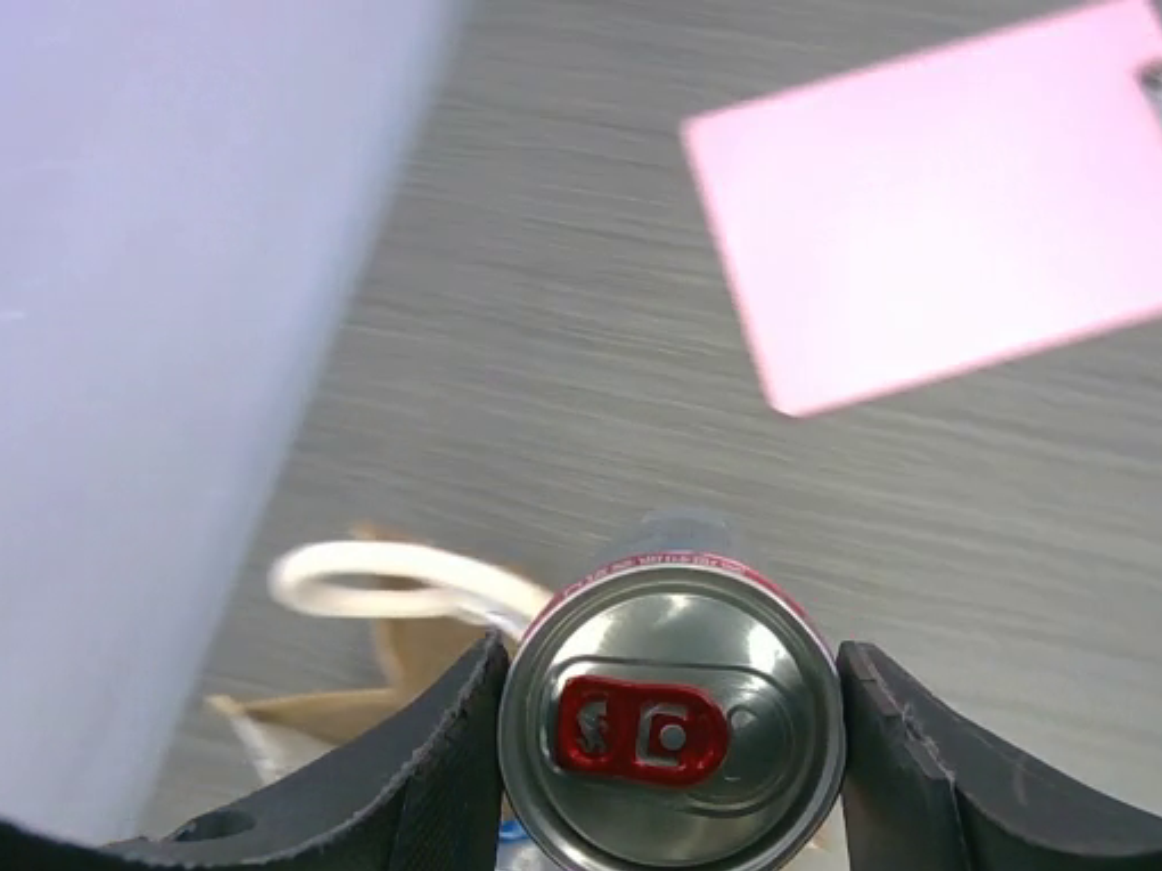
Please work out how wide the can seen at (670, 730) is. (in millimeters)
around 51 mm
